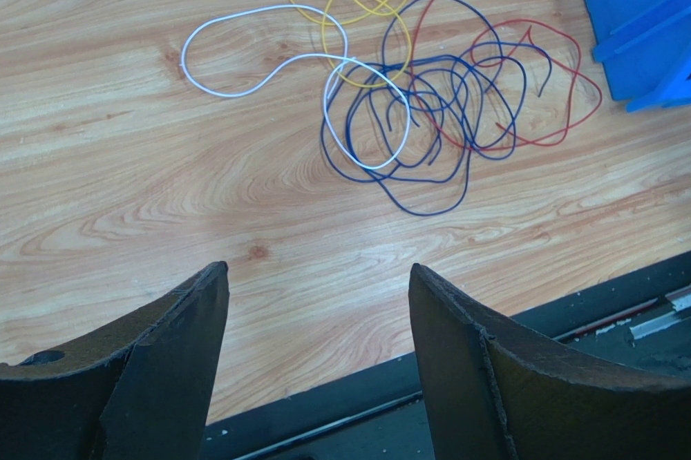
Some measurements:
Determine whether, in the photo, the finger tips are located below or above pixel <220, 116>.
below
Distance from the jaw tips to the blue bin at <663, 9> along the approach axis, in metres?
0.287 metres
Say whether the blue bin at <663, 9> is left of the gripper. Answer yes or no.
no
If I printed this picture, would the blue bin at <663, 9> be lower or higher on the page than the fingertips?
higher
